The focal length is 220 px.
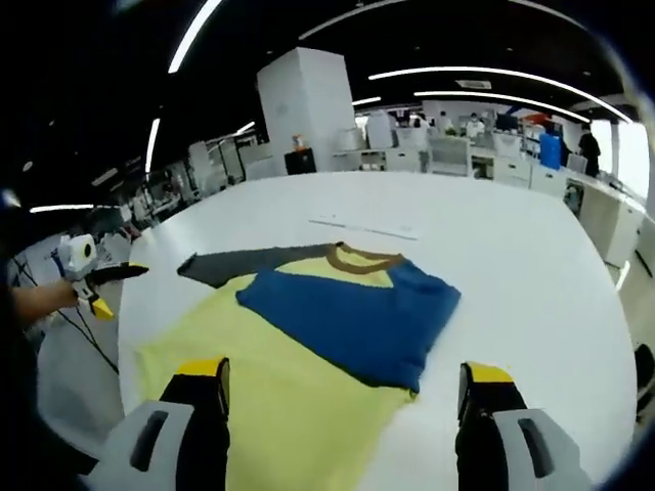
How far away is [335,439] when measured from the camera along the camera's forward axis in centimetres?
13.7

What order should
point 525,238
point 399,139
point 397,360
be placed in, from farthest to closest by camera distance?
point 399,139 → point 525,238 → point 397,360

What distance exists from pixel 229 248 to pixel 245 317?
0.299 metres

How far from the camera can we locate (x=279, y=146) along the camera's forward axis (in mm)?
2917

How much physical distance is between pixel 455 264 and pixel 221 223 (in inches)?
31.08

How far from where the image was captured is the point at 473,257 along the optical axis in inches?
12.36

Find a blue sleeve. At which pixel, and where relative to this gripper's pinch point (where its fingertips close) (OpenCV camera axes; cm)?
[348, 317], offset (-0.1, 1.0, 12.6)

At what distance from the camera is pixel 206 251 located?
53.6 cm

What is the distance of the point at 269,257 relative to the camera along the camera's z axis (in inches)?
16.76

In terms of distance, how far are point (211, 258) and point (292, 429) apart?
18.45 inches

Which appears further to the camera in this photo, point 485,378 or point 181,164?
point 181,164

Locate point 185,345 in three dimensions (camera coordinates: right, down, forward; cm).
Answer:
(-23.0, 12.3, 24.7)

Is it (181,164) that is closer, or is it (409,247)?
(409,247)

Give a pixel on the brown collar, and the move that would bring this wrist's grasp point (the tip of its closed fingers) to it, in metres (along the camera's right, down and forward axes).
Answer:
(358, 261), offset (0.020, -0.057, 0.225)

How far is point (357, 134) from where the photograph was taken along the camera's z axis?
92.85 inches

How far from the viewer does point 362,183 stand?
0.824m

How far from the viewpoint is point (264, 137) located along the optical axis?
9.799 ft

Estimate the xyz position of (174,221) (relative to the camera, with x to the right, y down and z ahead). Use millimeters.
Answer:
(-1113, -279, 1133)

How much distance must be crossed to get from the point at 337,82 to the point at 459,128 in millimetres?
4041
